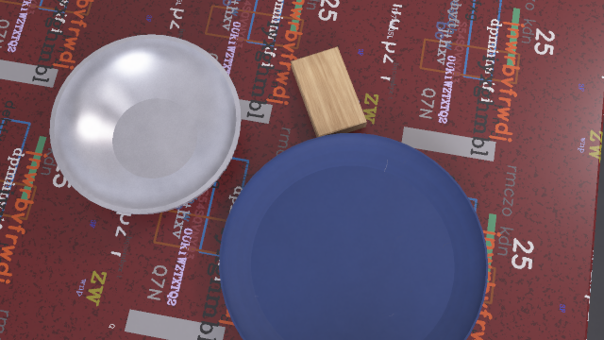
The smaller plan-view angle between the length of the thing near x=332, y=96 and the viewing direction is 15 deg.
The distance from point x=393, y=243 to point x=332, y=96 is 11 cm.
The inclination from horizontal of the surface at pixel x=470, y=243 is 27 deg.
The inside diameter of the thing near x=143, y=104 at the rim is 12 cm.
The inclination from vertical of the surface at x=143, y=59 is 43 deg.
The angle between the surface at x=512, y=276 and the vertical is 90 deg.
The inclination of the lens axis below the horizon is 72 deg.
